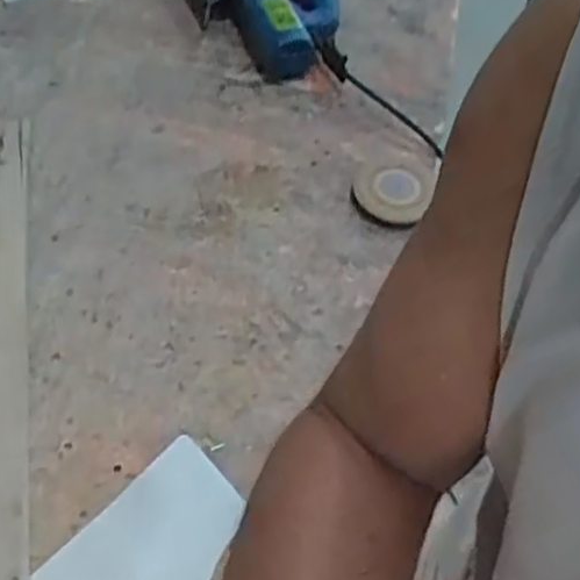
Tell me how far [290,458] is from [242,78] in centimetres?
71.2

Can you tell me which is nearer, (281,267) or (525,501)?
(525,501)

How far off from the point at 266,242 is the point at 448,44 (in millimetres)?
427

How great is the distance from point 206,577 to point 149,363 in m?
0.21

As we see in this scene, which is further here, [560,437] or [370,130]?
[370,130]

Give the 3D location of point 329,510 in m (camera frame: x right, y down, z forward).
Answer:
(0.017, 0.096, 0.341)

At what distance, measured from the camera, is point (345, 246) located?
2.767 feet

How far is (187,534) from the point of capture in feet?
2.13

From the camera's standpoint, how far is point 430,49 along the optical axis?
1.06m

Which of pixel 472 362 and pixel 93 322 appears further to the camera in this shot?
pixel 93 322

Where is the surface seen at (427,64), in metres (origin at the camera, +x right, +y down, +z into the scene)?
(0.183, -0.303, 1.033)

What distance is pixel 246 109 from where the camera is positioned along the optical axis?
0.95 meters

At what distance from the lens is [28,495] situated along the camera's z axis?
660mm

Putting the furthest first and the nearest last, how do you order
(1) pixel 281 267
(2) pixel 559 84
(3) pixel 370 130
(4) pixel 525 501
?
(3) pixel 370 130
(1) pixel 281 267
(4) pixel 525 501
(2) pixel 559 84

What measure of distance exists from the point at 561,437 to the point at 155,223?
64.7 cm

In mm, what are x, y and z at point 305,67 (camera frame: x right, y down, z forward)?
(20, -291, 999)

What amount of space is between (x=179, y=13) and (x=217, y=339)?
0.58m

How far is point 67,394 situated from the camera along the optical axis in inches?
28.25

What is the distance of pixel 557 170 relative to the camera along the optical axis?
0.803 ft

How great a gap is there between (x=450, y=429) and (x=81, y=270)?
0.55 m

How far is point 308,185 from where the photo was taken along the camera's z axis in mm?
889

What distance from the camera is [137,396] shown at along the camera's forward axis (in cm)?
72.8

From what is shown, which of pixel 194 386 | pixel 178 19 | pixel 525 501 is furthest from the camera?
pixel 178 19
